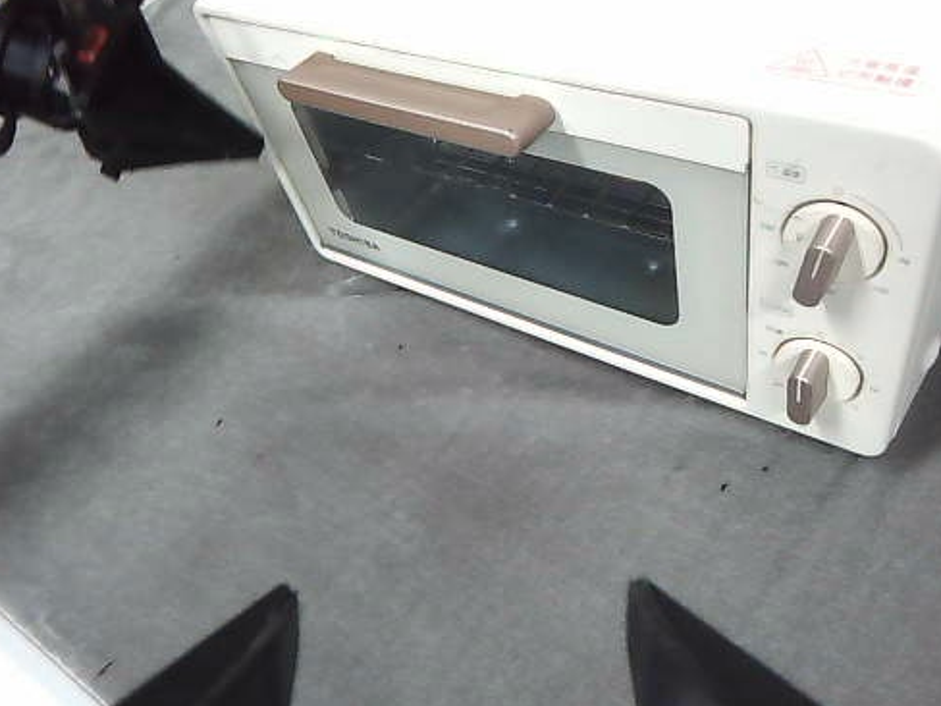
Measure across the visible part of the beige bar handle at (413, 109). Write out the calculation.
Real span ~ 2.4 cm
Edges: (409, 132), (420, 79)
Apparent span = sqrt((420 - 409)**2 + (132 - 79)**2) = 54 px
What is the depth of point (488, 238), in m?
0.465
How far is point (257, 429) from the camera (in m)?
0.534
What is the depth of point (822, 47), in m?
0.300
